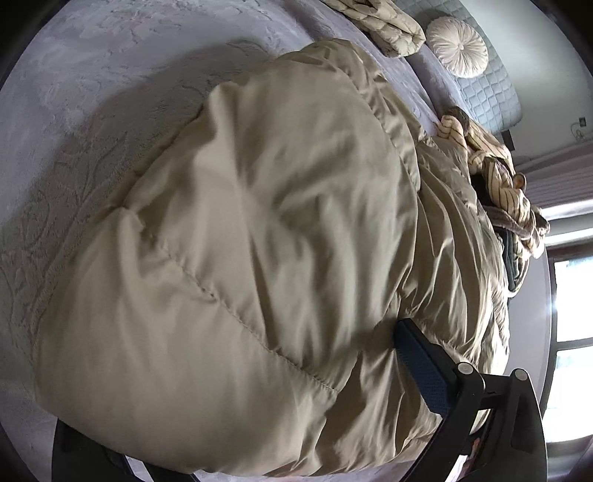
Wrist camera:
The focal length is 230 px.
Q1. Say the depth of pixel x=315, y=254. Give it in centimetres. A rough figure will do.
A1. 7

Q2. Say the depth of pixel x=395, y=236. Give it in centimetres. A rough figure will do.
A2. 9

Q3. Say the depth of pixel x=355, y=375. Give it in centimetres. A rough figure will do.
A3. 8

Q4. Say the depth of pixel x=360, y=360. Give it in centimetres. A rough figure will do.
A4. 8

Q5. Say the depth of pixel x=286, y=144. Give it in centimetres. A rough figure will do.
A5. 7

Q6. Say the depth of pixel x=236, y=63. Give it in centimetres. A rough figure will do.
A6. 11

